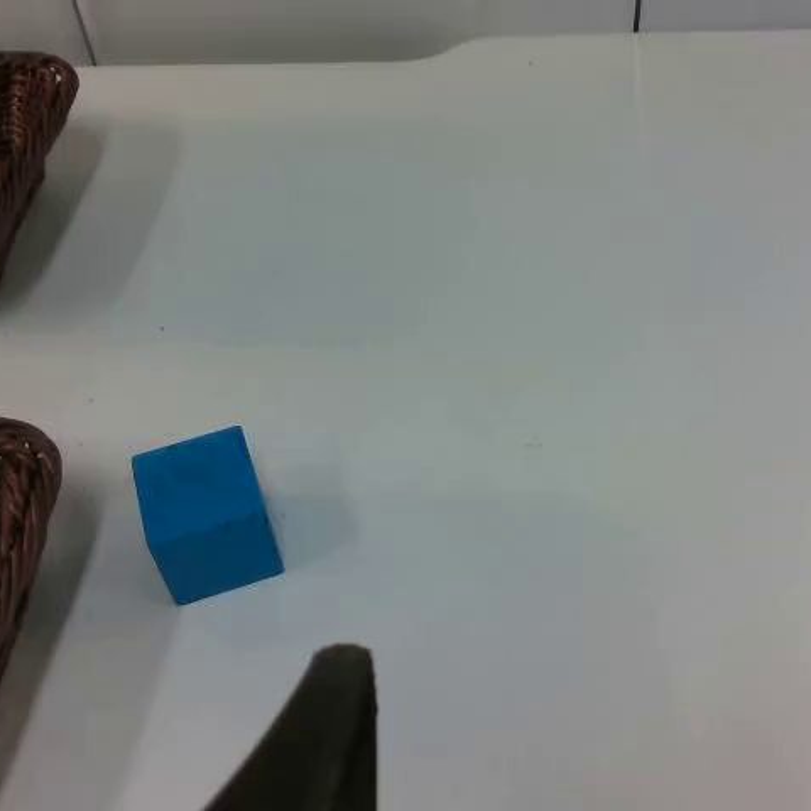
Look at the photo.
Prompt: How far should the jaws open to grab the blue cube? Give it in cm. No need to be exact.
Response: 5 cm

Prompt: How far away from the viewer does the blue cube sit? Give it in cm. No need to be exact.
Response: 42 cm

